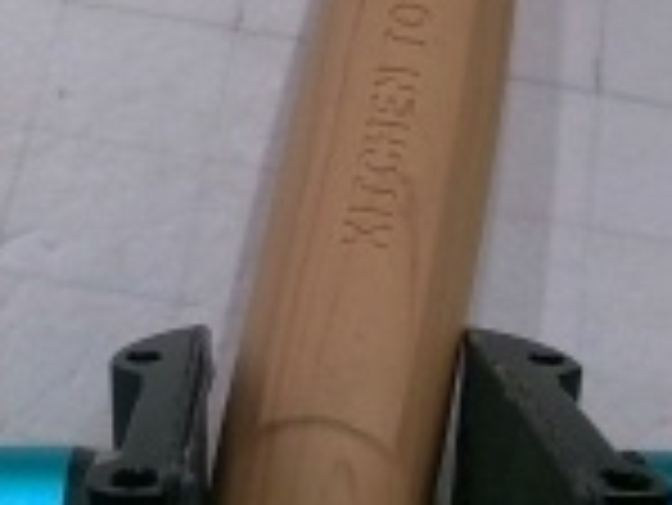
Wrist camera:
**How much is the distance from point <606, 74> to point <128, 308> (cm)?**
7.0 cm

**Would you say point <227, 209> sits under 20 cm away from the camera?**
yes

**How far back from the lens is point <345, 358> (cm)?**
8.6 cm

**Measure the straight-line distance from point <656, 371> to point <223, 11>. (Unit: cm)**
7.2 cm

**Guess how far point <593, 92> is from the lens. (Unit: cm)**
13.5 cm

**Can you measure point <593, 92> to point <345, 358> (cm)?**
6.6 cm

